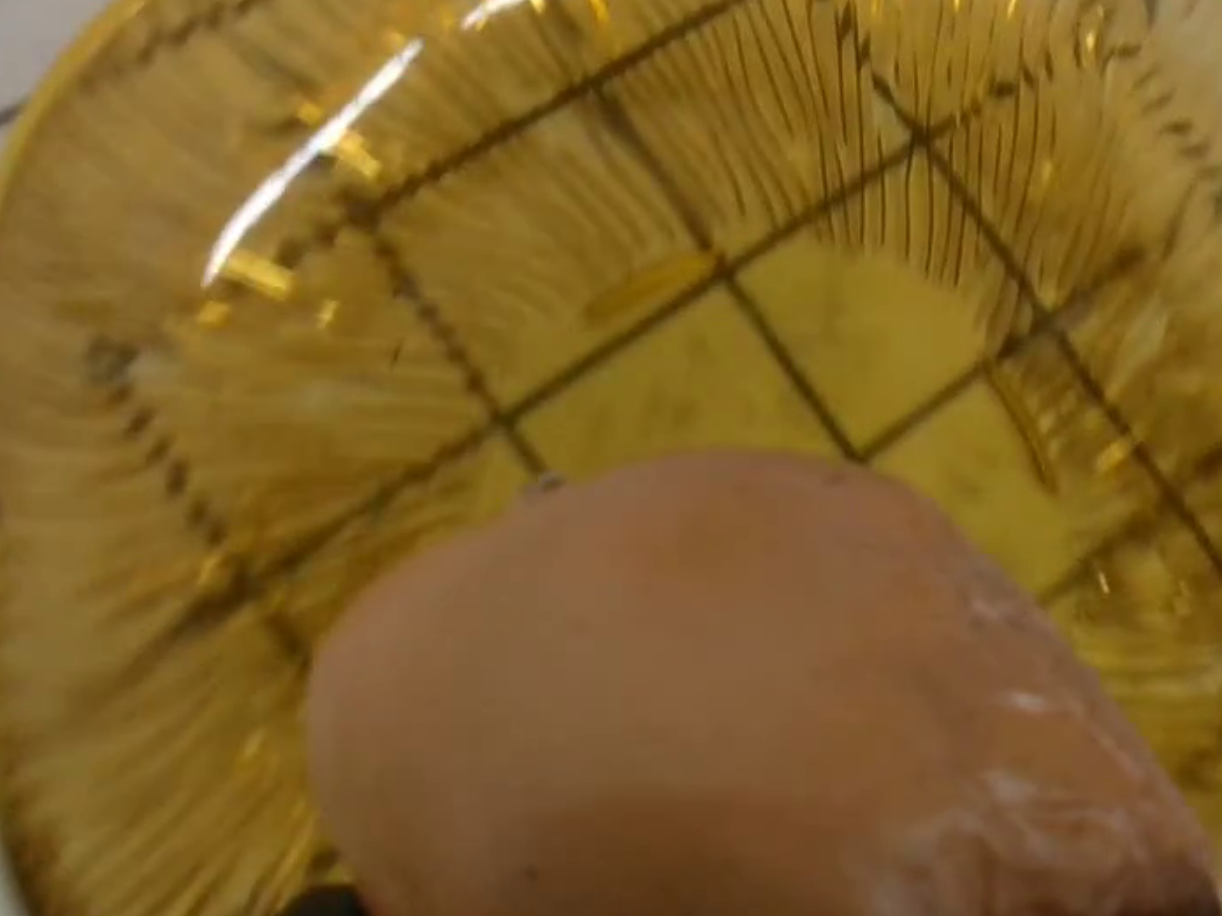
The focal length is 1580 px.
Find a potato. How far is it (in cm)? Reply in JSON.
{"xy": [758, 821], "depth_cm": 9.9}
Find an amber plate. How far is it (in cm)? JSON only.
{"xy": [454, 229], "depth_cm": 26.3}
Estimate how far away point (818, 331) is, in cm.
28.4
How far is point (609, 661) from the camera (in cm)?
10.3
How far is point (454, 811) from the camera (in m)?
0.103
